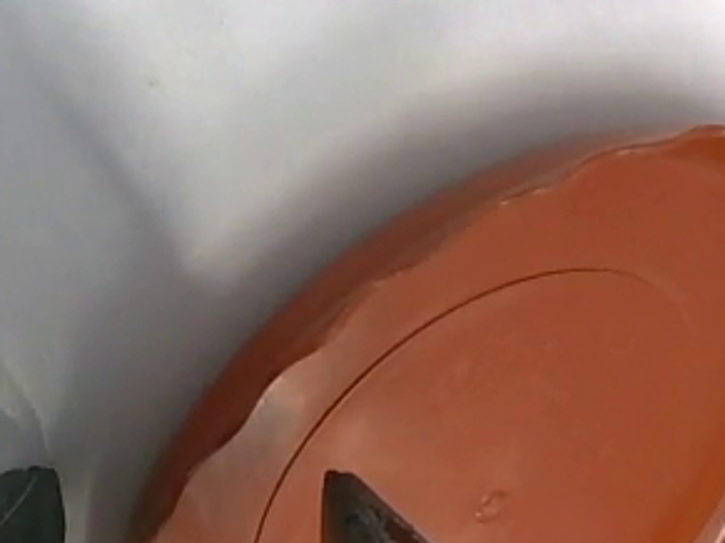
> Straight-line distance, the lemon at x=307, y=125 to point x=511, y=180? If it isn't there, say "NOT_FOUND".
NOT_FOUND
> When you look at this photo, can you tell me which of the two, the plate at x=529, y=419 or point x=93, y=449, is positioned farther away from the camera that took it? If it isn't there, say "NOT_FOUND".
The plate at x=529, y=419.
